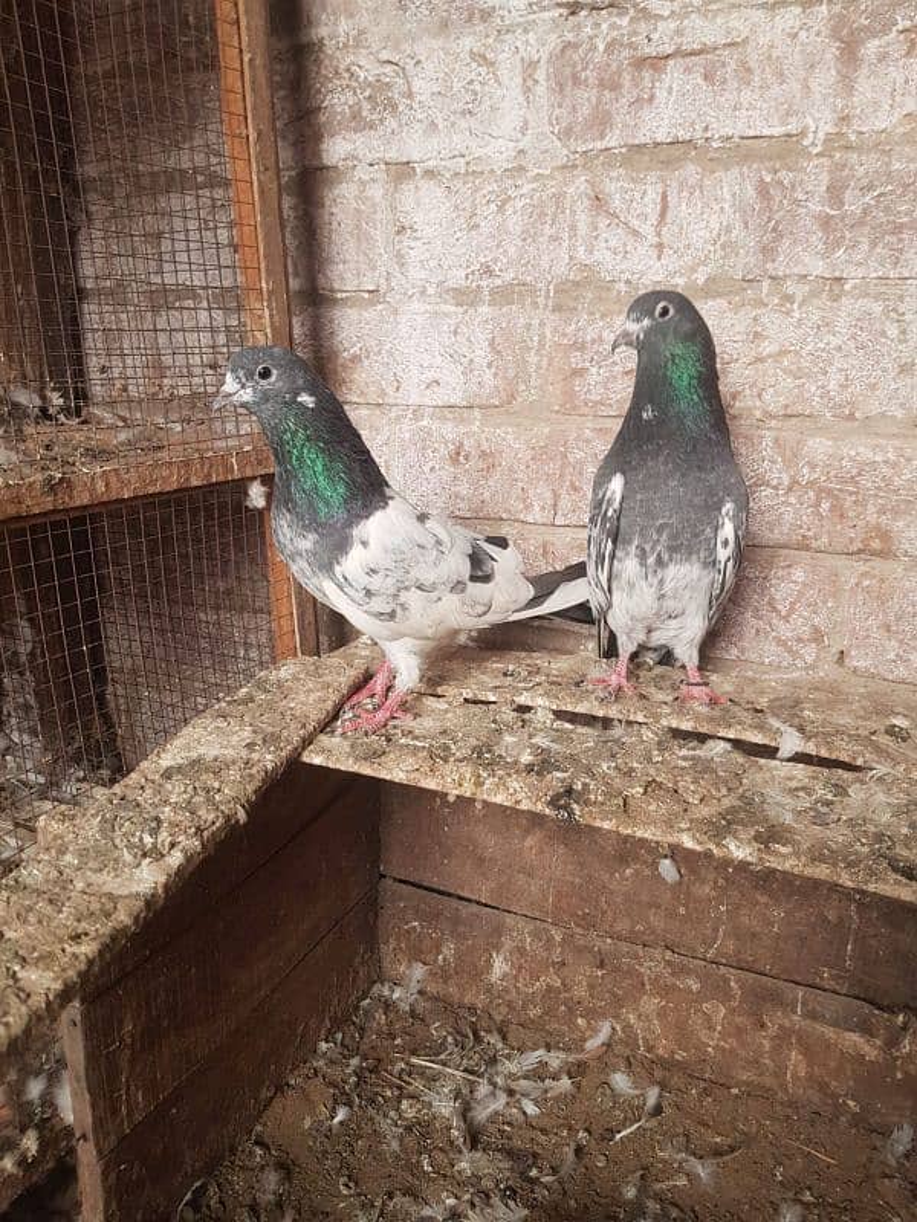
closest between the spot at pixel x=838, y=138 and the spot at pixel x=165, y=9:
The spot at pixel x=838, y=138
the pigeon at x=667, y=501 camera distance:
74.8 cm
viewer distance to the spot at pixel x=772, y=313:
78.5 cm
